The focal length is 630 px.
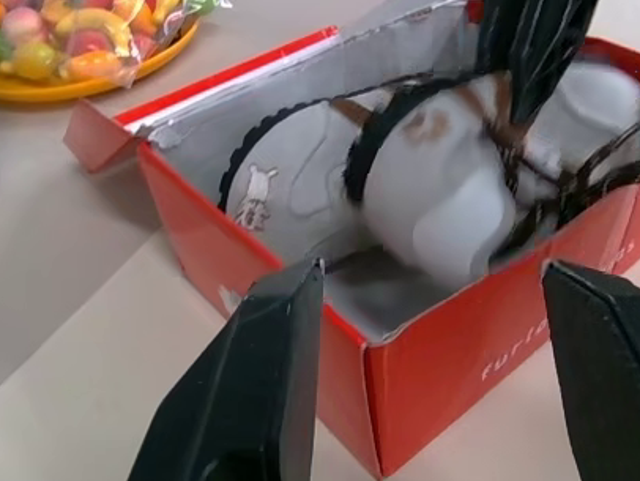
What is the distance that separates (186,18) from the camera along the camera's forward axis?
0.50 meters

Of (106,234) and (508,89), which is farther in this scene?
(106,234)

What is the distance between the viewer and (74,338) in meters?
0.29

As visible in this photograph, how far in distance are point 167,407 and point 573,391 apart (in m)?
0.05

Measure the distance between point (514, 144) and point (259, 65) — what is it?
14.4 centimetres

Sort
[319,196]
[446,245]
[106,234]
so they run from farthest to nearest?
[106,234] → [319,196] → [446,245]

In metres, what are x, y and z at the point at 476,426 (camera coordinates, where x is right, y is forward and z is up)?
(0.059, 0.229, -0.070)

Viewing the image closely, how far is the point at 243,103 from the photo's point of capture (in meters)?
0.29

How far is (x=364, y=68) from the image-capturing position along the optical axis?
327 mm

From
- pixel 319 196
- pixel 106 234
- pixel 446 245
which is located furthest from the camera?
pixel 106 234

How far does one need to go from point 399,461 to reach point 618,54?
0.667ft

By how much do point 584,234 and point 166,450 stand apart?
19.1 centimetres

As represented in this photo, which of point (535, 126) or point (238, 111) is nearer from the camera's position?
point (535, 126)

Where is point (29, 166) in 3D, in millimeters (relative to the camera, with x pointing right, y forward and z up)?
(-182, 411, 47)

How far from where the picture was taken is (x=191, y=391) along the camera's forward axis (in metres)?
0.07

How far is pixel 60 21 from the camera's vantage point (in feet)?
1.56

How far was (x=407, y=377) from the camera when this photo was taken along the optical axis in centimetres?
19.0

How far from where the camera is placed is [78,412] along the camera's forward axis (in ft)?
0.85

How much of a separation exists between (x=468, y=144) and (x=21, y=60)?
1.269 feet

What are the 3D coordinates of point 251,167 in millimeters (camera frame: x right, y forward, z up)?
(-29, 272, 31)

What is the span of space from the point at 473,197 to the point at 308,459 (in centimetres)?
14.6

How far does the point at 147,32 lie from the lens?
47.4 centimetres

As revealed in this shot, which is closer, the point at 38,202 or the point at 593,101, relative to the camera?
the point at 593,101
